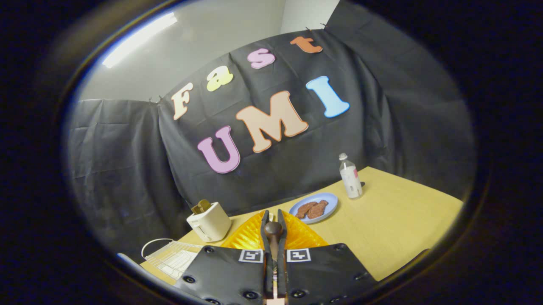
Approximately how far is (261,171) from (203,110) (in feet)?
2.19

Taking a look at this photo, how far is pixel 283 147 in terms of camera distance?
31.55 inches

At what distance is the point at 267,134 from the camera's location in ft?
2.65

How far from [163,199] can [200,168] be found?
1.314 feet

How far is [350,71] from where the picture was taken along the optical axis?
588mm

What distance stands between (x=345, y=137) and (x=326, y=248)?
2.427 ft

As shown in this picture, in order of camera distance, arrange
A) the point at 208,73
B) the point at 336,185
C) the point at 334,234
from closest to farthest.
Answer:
the point at 334,234 → the point at 336,185 → the point at 208,73

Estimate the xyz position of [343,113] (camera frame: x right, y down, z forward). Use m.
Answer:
(0.382, -0.286, 0.671)

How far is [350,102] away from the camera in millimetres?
639

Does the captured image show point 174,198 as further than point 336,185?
Yes

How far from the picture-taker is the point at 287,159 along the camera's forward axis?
2.637 feet

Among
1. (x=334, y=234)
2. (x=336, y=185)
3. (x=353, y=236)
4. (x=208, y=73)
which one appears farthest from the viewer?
(x=208, y=73)

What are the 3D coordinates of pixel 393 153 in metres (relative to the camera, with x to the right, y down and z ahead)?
(0.677, -0.026, 0.579)

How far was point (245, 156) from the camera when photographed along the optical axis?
2.782 ft

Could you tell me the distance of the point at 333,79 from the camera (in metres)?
0.65

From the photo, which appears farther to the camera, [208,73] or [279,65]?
[208,73]

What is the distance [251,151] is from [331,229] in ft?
2.17

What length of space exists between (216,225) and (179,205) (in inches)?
21.47

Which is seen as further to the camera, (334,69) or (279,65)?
(279,65)

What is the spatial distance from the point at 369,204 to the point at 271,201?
0.62m

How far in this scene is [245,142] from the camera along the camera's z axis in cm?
83.9

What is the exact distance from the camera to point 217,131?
86.6cm

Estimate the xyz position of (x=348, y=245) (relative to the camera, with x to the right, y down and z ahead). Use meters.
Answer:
(0.177, 0.243, 0.236)
